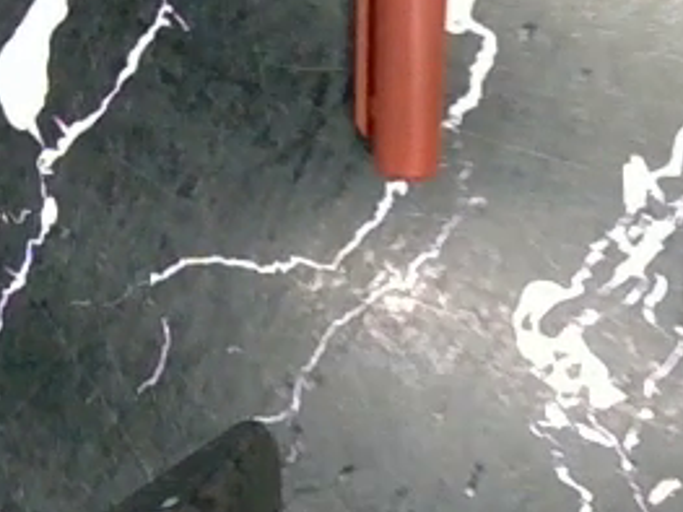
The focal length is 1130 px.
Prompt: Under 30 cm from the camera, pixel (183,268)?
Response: yes

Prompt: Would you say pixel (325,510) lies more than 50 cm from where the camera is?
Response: no

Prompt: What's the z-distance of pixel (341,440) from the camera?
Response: ~22 cm

